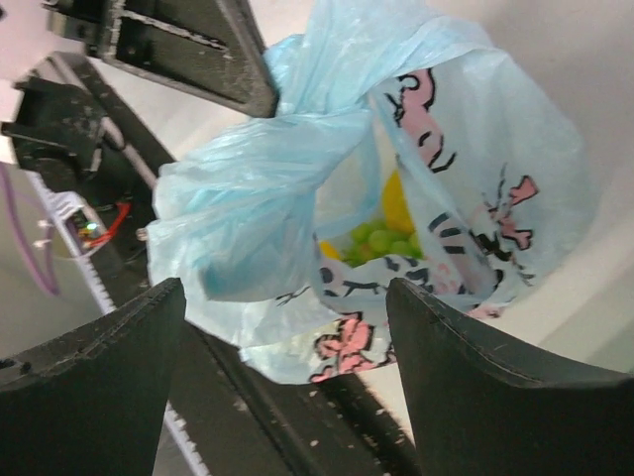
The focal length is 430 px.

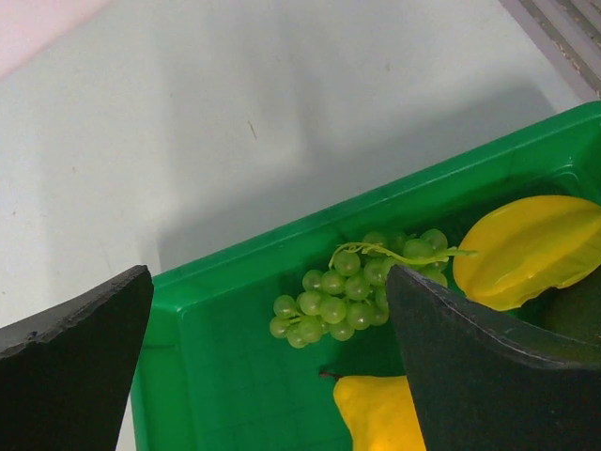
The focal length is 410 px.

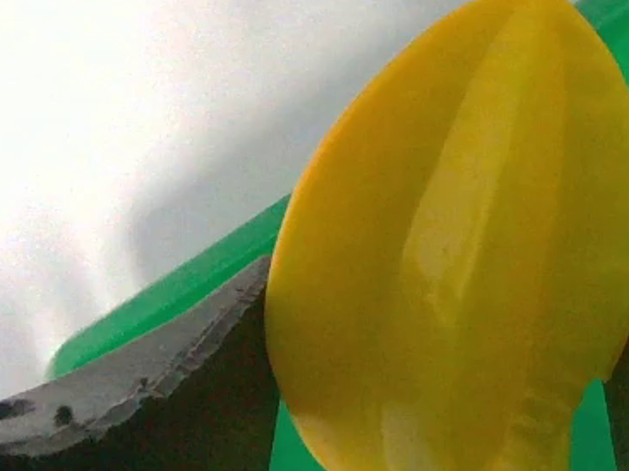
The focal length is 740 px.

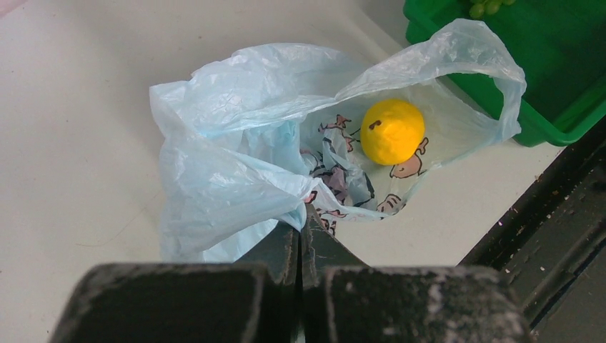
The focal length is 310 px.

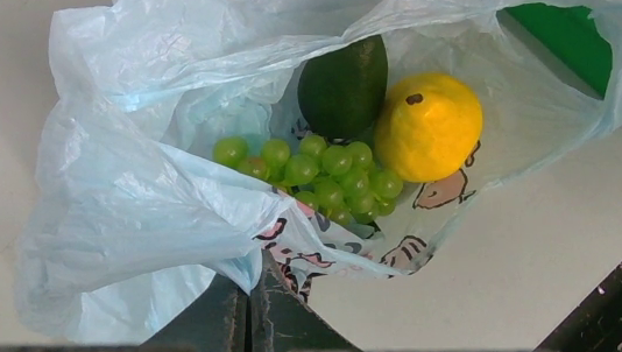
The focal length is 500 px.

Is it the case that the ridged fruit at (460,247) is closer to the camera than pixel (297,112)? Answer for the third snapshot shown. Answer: yes
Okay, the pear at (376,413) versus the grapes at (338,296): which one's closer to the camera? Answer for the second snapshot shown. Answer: I'd say the pear.
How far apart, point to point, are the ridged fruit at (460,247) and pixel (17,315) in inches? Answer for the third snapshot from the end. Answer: Just about 15.3 in.
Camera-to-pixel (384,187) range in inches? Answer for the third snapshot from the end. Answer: 4.4 in.
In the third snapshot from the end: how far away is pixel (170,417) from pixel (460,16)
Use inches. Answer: Roughly 2.7 in.
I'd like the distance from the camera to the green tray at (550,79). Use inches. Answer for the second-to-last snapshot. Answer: I'd estimate 15.8 in.
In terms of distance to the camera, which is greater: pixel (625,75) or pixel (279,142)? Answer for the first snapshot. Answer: Pixel (625,75) is further.
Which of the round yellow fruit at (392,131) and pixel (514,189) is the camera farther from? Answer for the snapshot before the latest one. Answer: I'd go with pixel (514,189).
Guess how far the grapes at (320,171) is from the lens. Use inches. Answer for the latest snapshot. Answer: That's 12.6 in.
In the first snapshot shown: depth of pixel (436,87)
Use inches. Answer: About 6.6 in.
